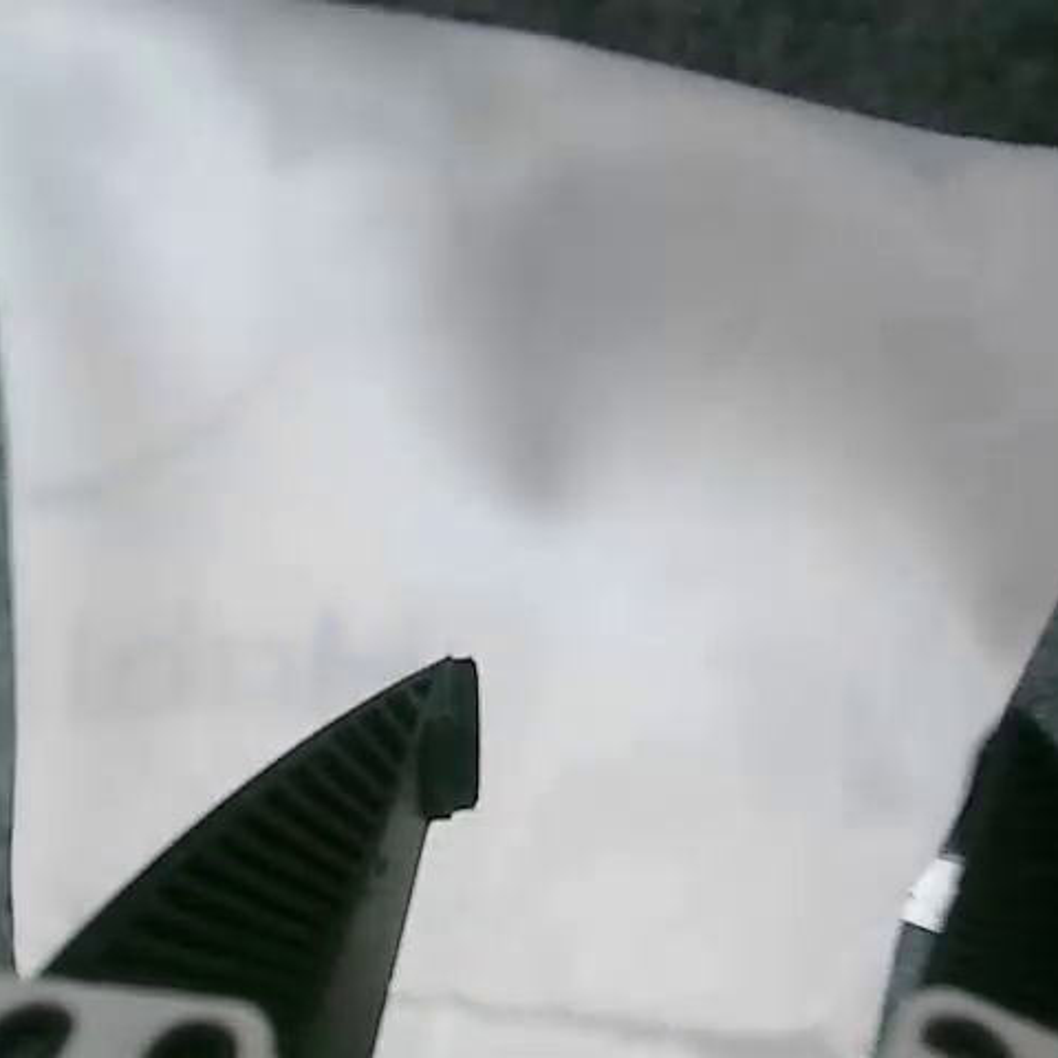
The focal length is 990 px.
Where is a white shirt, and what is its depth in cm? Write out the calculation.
Location: (547, 395)
Edge pixels: (9, 475), (1038, 637)
Size in pixels = sqrt((1038 - 9)**2 + (637 - 475)**2) = 1042 px
Actual size ~ 17.3 cm
Distance = focal length * actual size / size in pixels = 990 * 17.3 / 1042 = 16.4 cm
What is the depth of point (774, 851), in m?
0.182
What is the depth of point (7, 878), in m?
0.198
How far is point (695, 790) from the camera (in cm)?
17.9
